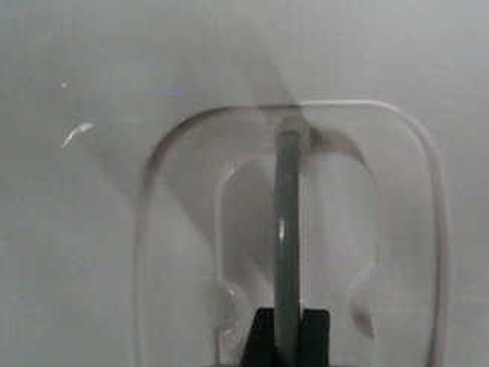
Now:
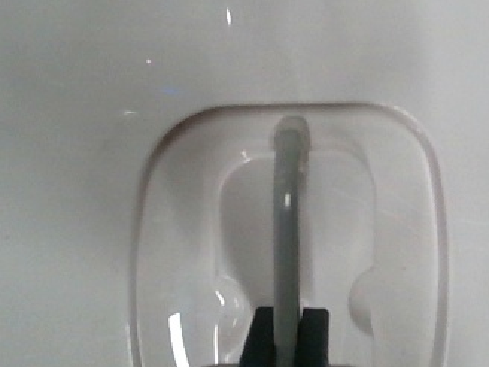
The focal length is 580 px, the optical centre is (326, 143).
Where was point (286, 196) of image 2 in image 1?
moved
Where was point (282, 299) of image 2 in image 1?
moved
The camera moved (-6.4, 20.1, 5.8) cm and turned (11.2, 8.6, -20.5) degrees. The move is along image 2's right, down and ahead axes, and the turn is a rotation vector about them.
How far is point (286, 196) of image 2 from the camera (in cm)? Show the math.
In image 1: it moved, so can't triangulate
Depth ≈ 15.5 cm
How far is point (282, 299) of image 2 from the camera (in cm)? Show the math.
In image 1: it moved, so can't triangulate
Depth ≈ 14.5 cm
